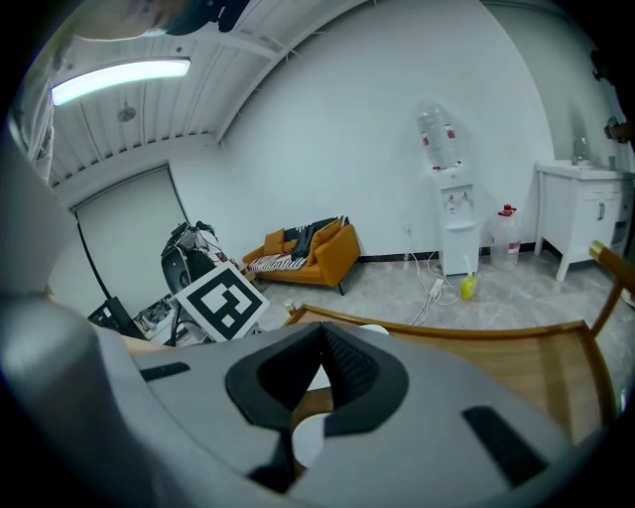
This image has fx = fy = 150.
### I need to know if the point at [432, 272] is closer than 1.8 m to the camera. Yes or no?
yes

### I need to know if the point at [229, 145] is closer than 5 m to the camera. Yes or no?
yes

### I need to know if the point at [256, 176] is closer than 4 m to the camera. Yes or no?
yes

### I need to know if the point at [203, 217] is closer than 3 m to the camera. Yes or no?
yes

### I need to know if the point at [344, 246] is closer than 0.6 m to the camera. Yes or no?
no

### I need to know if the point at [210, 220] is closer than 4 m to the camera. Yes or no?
yes

